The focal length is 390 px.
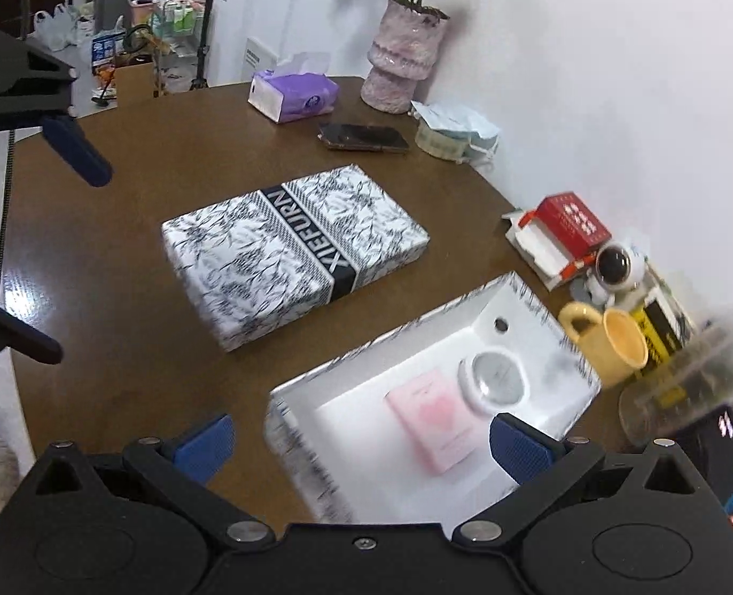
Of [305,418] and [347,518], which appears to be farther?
[305,418]

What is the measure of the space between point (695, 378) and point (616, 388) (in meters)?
0.133

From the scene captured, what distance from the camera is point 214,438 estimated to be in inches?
4.41

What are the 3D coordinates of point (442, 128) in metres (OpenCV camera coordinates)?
(0.136, -0.305, 0.661)

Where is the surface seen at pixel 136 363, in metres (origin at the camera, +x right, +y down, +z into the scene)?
(-0.215, 0.060, 0.323)

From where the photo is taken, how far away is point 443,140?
672 mm

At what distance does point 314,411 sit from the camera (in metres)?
0.350

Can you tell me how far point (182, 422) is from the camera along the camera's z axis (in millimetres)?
307

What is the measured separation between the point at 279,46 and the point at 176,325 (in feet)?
3.777

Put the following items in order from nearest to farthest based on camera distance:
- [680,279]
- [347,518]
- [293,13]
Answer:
[347,518] < [680,279] < [293,13]

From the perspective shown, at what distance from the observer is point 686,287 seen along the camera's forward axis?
466 mm

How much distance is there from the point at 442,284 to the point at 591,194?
1.057ft

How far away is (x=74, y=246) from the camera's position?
1.218ft

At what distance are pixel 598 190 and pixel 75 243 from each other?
749 millimetres

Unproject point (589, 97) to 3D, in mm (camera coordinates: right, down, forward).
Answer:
(354, -324, 503)

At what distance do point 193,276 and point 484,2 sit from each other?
689mm

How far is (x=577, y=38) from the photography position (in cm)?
47.1

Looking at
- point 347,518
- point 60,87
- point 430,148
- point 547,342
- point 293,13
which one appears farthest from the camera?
point 293,13

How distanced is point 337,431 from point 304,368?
0.068 m

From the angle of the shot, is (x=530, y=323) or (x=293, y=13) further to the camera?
(x=293, y=13)

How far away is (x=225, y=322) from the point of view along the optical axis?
0.337 m

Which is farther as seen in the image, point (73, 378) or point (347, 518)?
point (73, 378)

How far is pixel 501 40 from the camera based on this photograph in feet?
1.900
